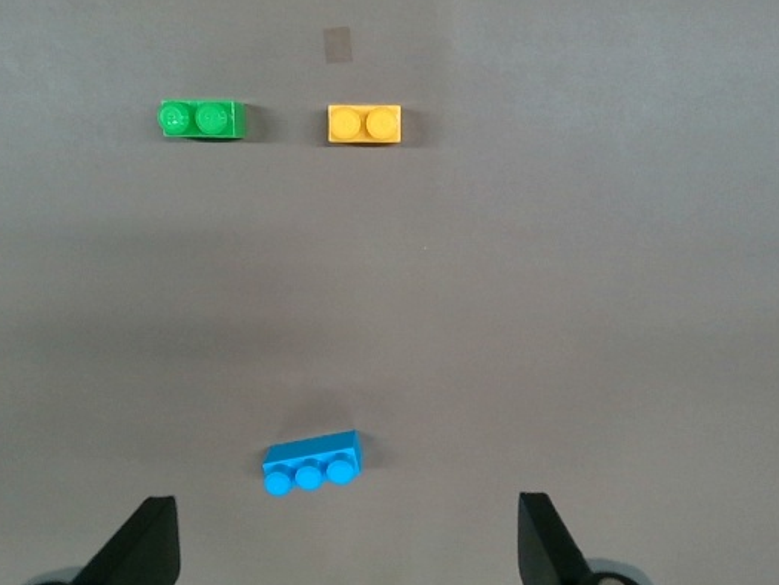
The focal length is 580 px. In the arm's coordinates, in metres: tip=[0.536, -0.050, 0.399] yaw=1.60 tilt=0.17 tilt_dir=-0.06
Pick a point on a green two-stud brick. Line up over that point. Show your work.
Green two-stud brick: at (183, 118)
Going straight down, the gripper lands at: (382, 244)
Error right in the picture ~ -0.162 m
Error up in the picture ~ 0.120 m
Picture right, in the arm's axes = (cos(yaw), sin(yaw)) = (cos(1.60), sin(1.60)) = (-0.029, 1.000)
Picture up, in the arm's axes = (-sin(yaw), cos(yaw)) = (-1.000, -0.029)
Move = error right * picture right + error up * picture up = -0.162 * (-0.029, 1.000) + 0.120 * (-1.000, -0.029) = (-0.115, -0.165) m
Target = tip + move = (0.536, -0.050) + (-0.115, -0.165) = (0.421, -0.215) m
Distance to move = sqrt((-0.115)**2 + (-0.165)**2) = 0.201 m
Already lined up (within 0.02 m)? 0.201 >= 0.02, so no
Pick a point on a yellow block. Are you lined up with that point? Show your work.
Yellow block: at (350, 123)
Going straight down, the gripper lands at: (382, 244)
Error right in the picture ~ -0.024 m
Error up in the picture ~ 0.112 m
Picture right, in the arm's axes = (cos(yaw), sin(yaw)) = (cos(1.60), sin(1.60)) = (-0.029, 1.000)
Picture up, in the arm's axes = (-sin(yaw), cos(yaw)) = (-1.000, -0.029)
Move = error right * picture right + error up * picture up = -0.024 * (-0.029, 1.000) + 0.112 * (-1.000, -0.029) = (-0.111, -0.027) m
Target = tip + move = (0.536, -0.050) + (-0.111, -0.027) = (0.425, -0.077) m
Distance to move = sqrt((-0.111)**2 + (-0.027)**2) = 0.114 m
Lined up (within 0.02 m)? 0.114 >= 0.02, so no
